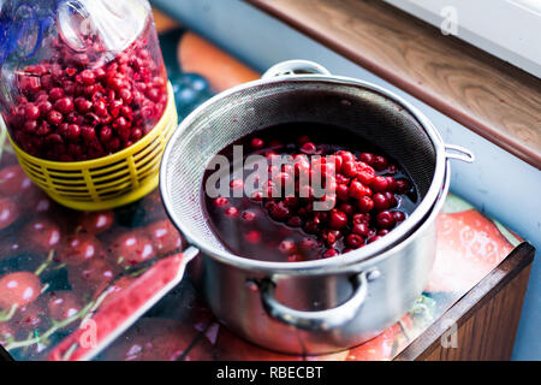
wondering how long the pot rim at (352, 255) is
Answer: 192 millimetres
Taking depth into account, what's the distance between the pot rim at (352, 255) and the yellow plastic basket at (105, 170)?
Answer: 241 millimetres
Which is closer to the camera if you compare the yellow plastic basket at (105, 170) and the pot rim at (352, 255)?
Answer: the pot rim
